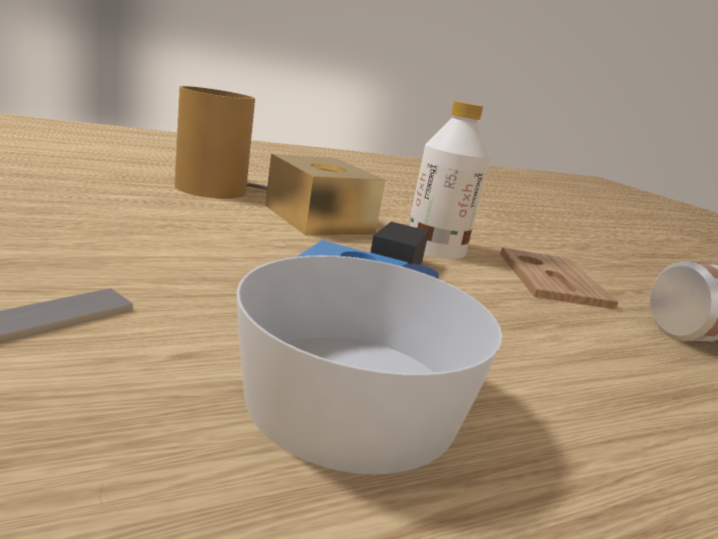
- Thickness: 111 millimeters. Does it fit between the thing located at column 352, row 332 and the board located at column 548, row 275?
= yes
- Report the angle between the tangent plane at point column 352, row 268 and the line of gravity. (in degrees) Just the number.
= 6
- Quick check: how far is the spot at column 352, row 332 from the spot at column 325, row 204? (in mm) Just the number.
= 234
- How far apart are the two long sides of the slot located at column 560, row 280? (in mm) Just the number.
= 18
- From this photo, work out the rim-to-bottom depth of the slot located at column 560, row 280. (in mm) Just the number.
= 5
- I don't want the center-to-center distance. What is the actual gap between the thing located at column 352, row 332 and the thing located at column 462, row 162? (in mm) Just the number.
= 223
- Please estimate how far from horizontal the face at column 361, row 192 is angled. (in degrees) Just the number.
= 90
